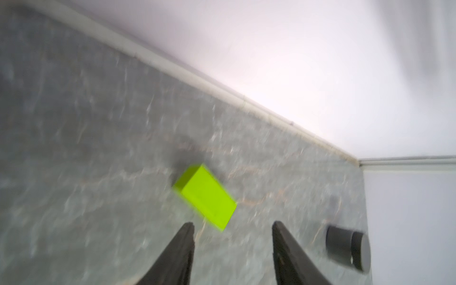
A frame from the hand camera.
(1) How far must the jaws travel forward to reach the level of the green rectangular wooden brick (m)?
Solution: 0.054
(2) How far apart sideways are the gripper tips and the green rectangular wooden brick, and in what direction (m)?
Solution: left 0.028
